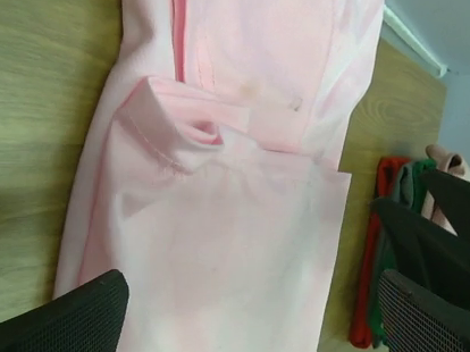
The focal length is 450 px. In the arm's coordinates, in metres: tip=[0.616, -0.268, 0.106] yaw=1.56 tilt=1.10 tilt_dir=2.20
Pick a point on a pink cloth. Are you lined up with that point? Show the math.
Pink cloth: pixel (209, 193)
Where the gripper would land if lowered vertically: (140, 248)
Gap right in the image ≈ 0.043 m
Gap up in the image ≈ 0.012 m
Image right, in the arm's axes = (cos(yaw), sin(yaw)) = (cos(1.56), sin(1.56)) = (0.011, 1.000)
Image up, in the arm's axes = (-sin(yaw), cos(yaw)) = (-1.000, 0.011)
Move = gap right × image right + gap up × image up = 0.043 × (0.011, 1.000) + 0.012 × (-1.000, 0.011) = (-0.012, 0.043) m
Target = tip + move = (0.616, -0.268) + (-0.012, 0.043) = (0.604, -0.225) m
Distance to move = √((-0.012)² + 0.043²) = 0.045 m
Lined up (within 0.02 m)? 0.045 ≥ 0.02, so no
